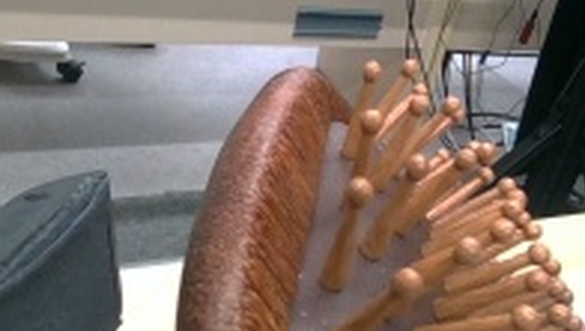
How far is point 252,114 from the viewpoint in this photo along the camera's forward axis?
0.310ft

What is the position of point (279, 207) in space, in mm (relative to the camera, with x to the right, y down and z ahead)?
(-1, 5, 80)

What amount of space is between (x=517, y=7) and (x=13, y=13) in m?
1.130

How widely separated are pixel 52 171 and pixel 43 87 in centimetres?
37.7

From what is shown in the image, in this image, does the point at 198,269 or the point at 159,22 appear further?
the point at 159,22

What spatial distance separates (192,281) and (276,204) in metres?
0.015

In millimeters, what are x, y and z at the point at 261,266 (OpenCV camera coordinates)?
(-3, 11, 72)

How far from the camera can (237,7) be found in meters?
1.338

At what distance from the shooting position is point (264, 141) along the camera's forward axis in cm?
8.7

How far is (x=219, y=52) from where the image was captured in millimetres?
2053

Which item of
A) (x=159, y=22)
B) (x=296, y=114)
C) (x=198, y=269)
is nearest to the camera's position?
(x=198, y=269)

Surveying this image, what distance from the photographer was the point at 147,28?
1.305m

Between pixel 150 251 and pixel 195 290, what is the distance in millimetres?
1230

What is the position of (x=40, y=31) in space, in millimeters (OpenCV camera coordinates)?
(-468, -252, 1240)

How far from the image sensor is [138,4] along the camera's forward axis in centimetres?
126.7

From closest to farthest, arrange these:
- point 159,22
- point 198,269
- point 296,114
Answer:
point 198,269 < point 296,114 < point 159,22

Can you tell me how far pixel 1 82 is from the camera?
1.695m

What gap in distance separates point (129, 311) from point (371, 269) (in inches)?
11.16

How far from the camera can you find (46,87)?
1.704 m

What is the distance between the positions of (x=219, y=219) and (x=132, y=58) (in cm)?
193.3

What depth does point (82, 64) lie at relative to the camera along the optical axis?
177.2 cm
